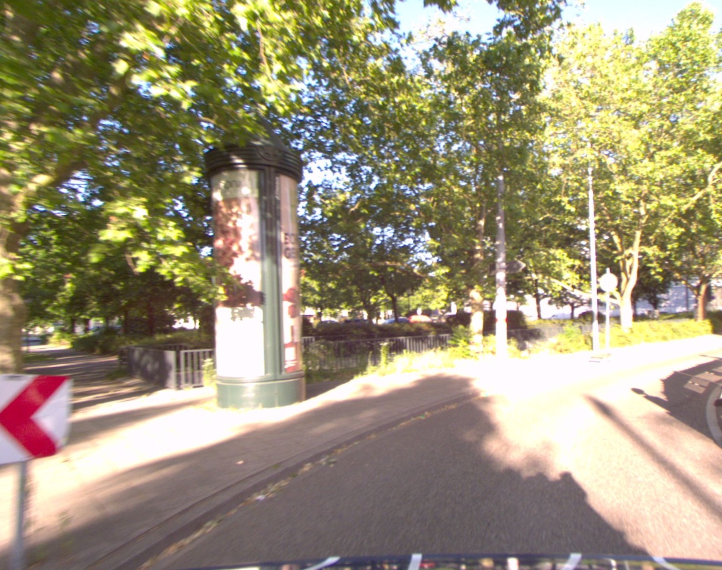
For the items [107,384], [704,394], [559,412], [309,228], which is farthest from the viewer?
[309,228]

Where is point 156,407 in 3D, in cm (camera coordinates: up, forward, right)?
(-245, 971, -397)

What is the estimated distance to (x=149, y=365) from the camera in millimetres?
12372

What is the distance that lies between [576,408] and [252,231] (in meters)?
6.49

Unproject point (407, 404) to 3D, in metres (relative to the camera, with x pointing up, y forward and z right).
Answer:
(-2.21, 8.47, 0.90)

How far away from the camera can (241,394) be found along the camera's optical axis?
308 inches

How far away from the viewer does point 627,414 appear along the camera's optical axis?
23.9 feet

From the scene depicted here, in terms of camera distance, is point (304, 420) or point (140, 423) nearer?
point (304, 420)

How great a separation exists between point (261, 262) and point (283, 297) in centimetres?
69

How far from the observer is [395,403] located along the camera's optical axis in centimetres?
868

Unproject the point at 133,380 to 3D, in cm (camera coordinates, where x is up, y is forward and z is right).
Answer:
(-266, 1358, -612)

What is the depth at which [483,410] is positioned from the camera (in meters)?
8.21

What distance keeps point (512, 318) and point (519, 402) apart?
60.2ft

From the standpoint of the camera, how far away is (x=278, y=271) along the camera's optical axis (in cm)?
812

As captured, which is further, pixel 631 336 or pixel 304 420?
pixel 631 336

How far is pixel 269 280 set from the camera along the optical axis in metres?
8.04

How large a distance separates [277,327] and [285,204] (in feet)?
7.10

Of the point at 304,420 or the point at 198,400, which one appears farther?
the point at 198,400

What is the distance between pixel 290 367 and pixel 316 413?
92cm

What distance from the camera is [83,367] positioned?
66.9ft

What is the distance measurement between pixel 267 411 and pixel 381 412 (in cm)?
186

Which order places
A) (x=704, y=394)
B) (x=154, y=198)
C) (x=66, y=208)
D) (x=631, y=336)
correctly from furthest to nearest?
(x=631, y=336) > (x=704, y=394) > (x=154, y=198) > (x=66, y=208)

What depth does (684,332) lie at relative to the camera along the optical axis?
24.3 m
